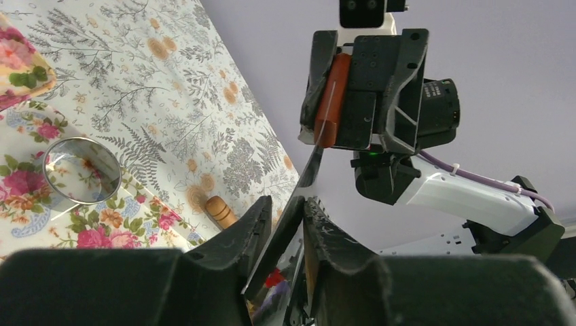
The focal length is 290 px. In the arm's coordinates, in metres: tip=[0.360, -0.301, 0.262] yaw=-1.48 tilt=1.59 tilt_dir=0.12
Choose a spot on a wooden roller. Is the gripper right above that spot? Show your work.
Wooden roller: at (219, 210)
Going straight down, the gripper lands at: (47, 294)
Offset right in the picture ≈ 0.154 m
Offset up in the picture ≈ 0.166 m
Picture right, in the arm's axes = (cos(yaw), sin(yaw)) = (cos(-1.48), sin(-1.48)) = (0.091, -0.996)
Picture up, in the arm's axes = (-sin(yaw), cos(yaw)) = (0.996, 0.091)
Move = offset right × picture right + offset up × picture up = 0.154 × (0.091, -0.996) + 0.166 × (0.996, 0.091) = (0.179, -0.138) m
New position = tip + move = (0.360, -0.301) + (0.179, -0.138) = (0.539, -0.439) m
Length of the move = √(0.179² + (-0.138)²) = 0.226 m
Lined up (within 0.02 m)? 0.226 ≥ 0.02, so no
